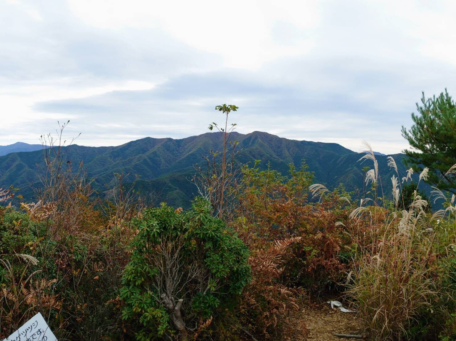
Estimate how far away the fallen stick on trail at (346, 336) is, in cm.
388.7
